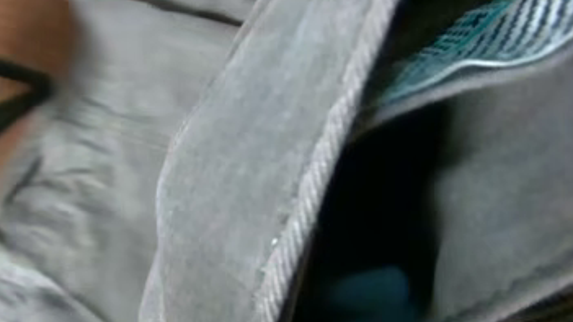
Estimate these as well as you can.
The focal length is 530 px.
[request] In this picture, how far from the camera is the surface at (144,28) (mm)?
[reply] About 378 millimetres.
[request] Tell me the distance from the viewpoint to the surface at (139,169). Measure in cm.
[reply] About 35.8 centimetres from the camera.
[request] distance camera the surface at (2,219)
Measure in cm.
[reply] The camera is 38.2 centimetres from the surface at (2,219).
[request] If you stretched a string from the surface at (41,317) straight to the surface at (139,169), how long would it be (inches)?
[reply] Just about 5.1 inches.
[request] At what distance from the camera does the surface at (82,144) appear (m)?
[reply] 0.374 metres from the camera.
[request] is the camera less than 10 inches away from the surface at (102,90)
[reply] nope
